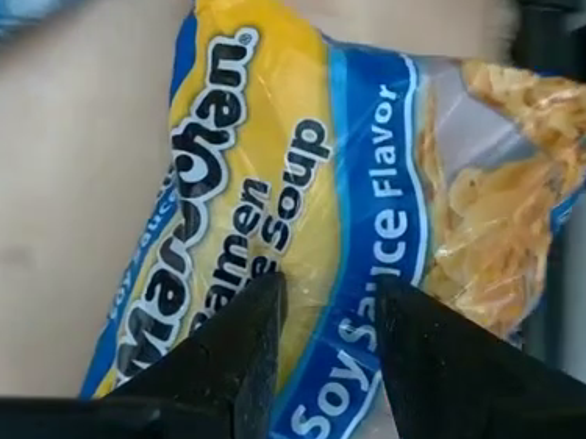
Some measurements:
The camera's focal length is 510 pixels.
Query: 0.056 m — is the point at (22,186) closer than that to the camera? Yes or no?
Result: no
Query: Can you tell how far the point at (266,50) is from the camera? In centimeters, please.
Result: Around 10.8 cm.
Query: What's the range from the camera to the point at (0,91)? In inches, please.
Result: That's 4.2 in.
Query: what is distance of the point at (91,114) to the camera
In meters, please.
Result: The point at (91,114) sits about 0.114 m away.
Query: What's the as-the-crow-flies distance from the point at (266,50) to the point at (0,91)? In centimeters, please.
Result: Roughly 5.9 cm.
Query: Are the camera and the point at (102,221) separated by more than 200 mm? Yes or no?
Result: no
